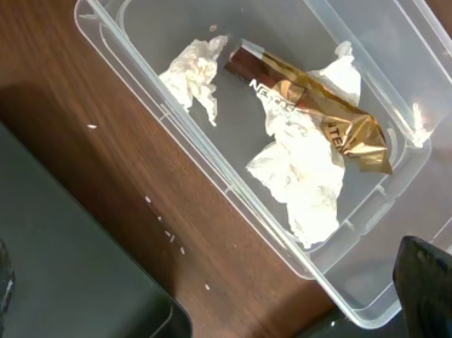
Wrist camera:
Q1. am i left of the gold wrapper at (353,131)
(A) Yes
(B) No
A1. (A)

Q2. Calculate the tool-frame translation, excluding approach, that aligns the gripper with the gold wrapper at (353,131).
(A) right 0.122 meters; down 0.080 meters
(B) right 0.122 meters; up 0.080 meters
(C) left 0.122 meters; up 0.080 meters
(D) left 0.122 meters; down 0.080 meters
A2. (A)

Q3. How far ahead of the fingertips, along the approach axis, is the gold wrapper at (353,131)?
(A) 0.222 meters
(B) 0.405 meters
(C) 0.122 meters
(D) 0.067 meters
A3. (A)

